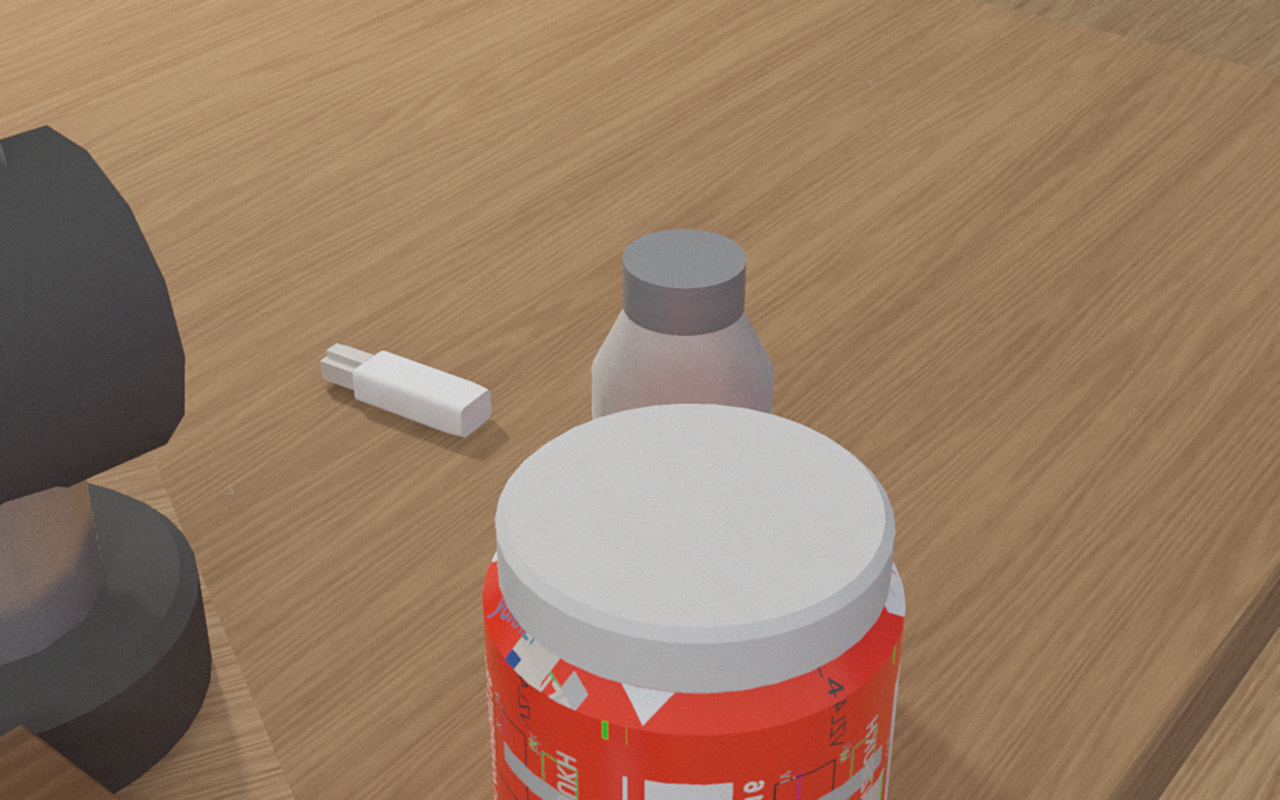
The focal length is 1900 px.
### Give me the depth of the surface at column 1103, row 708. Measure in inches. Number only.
18.8

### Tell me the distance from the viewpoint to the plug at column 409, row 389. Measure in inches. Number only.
22.9

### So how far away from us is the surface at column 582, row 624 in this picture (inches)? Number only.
13.0

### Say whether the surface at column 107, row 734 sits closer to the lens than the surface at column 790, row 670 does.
no

